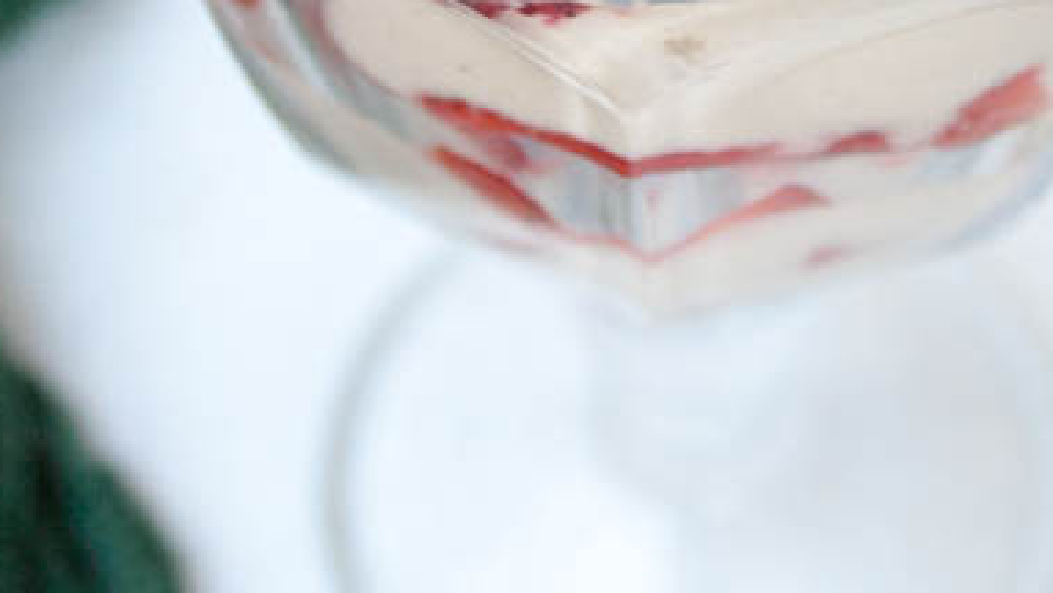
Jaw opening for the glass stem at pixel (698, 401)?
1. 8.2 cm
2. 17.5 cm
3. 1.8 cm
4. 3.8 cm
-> 3
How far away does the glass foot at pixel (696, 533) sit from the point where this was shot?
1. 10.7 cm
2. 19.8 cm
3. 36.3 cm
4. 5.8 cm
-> 3
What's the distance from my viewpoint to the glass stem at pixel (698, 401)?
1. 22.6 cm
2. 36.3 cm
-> 2
